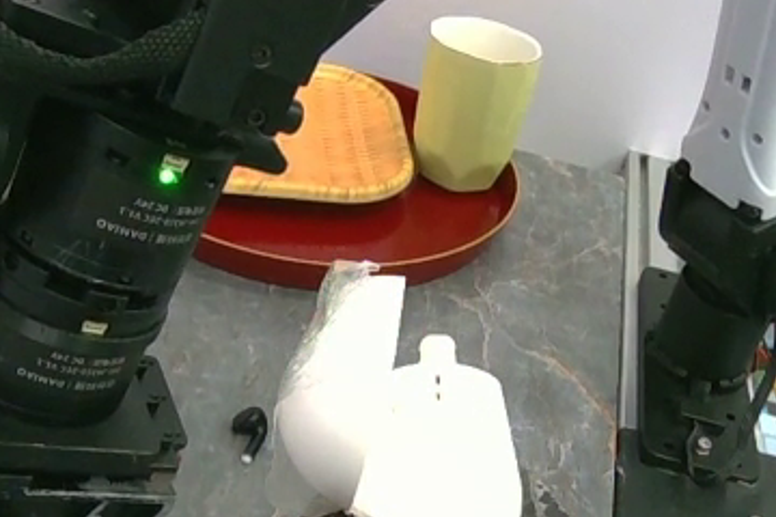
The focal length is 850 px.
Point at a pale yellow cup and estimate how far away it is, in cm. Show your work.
Location: (479, 76)
Opposite edges: (460, 189), (490, 20)
Span in the image = sqrt((490 - 460)^2 + (189 - 20)^2) = 172 px
True span: about 12.6 cm
Distance = focal length * true span / span in the image = 850 * 12.6 / 172 = 62.3 cm
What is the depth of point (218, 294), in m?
0.519
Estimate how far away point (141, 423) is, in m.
0.291
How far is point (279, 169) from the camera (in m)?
0.253
